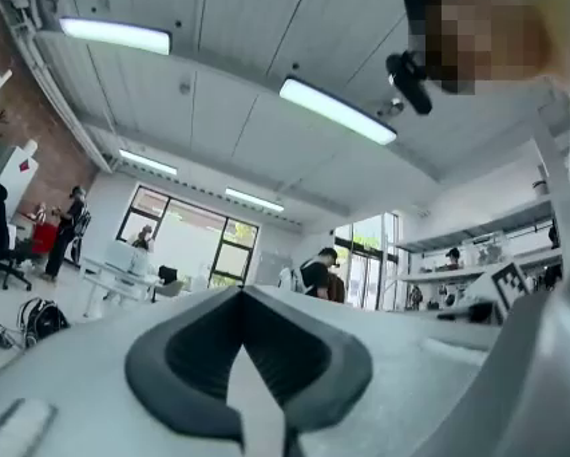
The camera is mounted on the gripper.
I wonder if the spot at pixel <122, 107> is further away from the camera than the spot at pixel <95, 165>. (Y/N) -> N.
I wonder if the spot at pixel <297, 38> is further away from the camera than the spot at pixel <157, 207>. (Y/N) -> N.
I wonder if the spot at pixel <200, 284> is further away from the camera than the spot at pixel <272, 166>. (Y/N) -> Y.
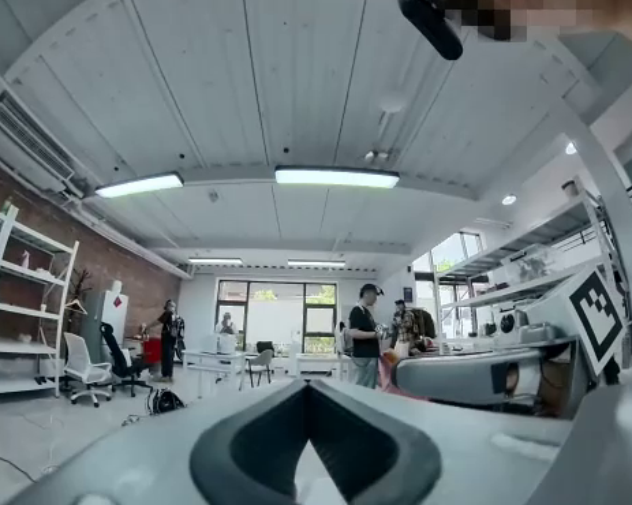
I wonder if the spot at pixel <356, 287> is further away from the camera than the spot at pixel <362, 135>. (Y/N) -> Y.
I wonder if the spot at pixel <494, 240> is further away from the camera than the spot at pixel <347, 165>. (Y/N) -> Y.
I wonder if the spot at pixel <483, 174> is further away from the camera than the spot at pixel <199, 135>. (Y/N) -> Y.
